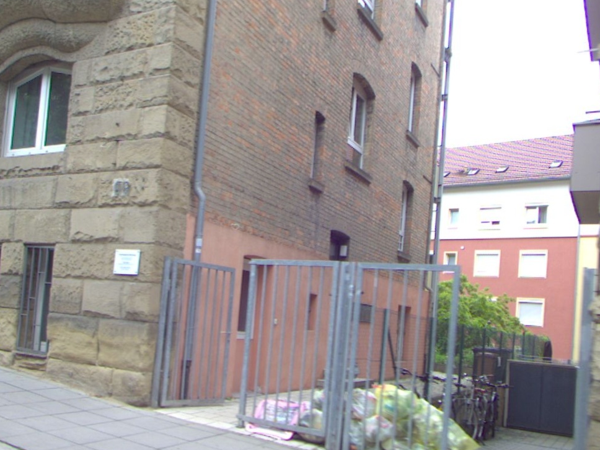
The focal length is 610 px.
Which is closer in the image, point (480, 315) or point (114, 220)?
point (114, 220)

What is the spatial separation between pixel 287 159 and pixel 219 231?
102 inches

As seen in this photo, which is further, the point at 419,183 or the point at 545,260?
the point at 545,260

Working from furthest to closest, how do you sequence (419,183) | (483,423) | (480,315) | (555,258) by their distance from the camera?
1. (555,258)
2. (480,315)
3. (419,183)
4. (483,423)

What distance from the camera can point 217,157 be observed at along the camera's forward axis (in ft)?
29.1

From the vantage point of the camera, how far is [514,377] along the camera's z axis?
1557 cm

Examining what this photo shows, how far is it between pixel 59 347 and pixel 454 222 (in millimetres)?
37055

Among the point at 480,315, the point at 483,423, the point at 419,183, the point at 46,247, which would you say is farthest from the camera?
the point at 480,315

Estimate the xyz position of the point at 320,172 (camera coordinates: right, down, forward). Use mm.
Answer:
(370, -955, 12067)

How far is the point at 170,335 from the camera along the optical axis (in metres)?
7.52

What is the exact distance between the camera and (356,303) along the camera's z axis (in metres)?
6.41

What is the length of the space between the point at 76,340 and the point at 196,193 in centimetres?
246

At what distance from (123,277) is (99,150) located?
1729mm

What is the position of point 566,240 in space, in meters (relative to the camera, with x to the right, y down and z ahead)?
(15.83, 1.00, 38.00)

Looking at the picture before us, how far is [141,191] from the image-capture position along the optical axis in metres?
7.62

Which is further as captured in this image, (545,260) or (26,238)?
(545,260)

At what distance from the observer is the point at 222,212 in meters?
8.99

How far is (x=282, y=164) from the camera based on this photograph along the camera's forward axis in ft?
34.8

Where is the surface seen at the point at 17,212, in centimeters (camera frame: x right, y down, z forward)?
(-412, -18, 868)

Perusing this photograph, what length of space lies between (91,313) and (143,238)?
1232mm

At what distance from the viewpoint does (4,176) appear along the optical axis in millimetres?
8953

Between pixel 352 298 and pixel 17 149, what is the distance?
20.6ft

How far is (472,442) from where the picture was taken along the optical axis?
34.7 feet
